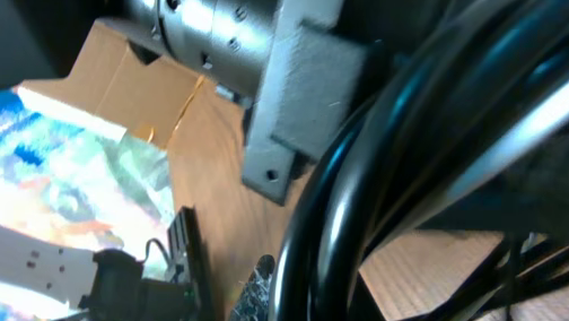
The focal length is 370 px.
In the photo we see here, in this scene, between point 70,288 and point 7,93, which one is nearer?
point 70,288

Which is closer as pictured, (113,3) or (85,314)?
(113,3)

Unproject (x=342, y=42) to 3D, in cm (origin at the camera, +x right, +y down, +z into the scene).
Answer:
(1.0, -2.1, 6.4)

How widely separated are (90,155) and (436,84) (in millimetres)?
1020

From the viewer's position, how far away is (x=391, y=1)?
7.0 centimetres

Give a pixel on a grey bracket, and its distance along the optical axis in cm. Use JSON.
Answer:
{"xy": [303, 81], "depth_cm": 6.9}

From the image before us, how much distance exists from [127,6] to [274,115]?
7.4 centimetres

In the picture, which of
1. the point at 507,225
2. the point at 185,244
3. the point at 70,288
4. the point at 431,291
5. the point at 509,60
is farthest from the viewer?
the point at 185,244

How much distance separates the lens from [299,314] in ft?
0.215

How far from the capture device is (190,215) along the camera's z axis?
0.638 m

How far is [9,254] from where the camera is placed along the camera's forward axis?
1.163 feet

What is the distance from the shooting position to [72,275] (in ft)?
1.310

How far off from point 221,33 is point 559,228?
0.099 metres

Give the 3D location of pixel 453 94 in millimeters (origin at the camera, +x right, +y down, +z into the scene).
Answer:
(26, -10, 56)

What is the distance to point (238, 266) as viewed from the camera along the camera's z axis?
0.474 m

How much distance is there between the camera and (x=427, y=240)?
0.271 metres

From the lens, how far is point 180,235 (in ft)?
2.019

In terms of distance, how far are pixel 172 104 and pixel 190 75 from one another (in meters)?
0.088
